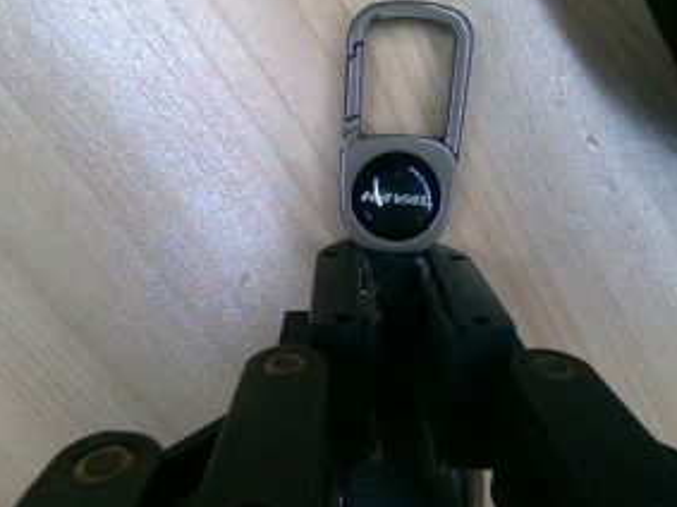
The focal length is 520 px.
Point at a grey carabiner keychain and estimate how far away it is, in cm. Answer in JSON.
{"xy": [403, 161], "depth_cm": 8.0}
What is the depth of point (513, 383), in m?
0.07
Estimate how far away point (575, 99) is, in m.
0.10
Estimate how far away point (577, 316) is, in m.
0.11
